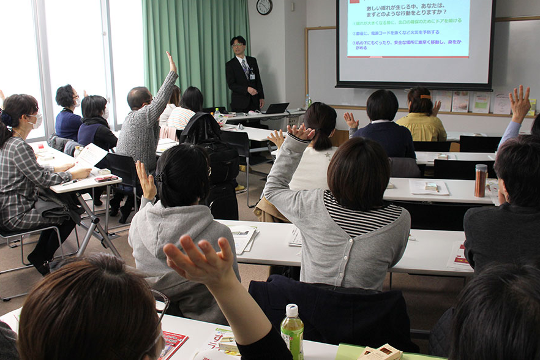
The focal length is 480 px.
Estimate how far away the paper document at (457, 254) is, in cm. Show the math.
Edge pixels: (463, 241), (463, 269)
Real span ≈ 13.0 cm
Span in the image = 269 - 241 = 28 px
Depth = focal length * real span / span in the image = 480 * 13.0 / 28 = 222.9 cm
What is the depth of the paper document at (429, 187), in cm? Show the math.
Edge pixels: (409, 187), (447, 188)
Real span ≈ 25.7 cm
Span in the image = sqrt((447 - 409)^2 + (188 - 187)^2) = 38 px
Depth = focal length * real span / span in the image = 480 * 25.7 / 38 = 324.6 cm
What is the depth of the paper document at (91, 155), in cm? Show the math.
Edge pixels: (78, 167), (99, 147)
Real span ≈ 23.3 cm
Span in the image = sqrt((99 - 78)^2 + (167 - 147)^2) = 29 px
Depth = focal length * real span / span in the image = 480 * 23.3 / 29 = 385.7 cm
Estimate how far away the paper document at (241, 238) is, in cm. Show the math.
Edge pixels: (240, 225), (240, 255)
Real span ≈ 15.5 cm
Span in the image = 255 - 225 = 30 px
Depth = focal length * real span / span in the image = 480 * 15.5 / 30 = 248.0 cm
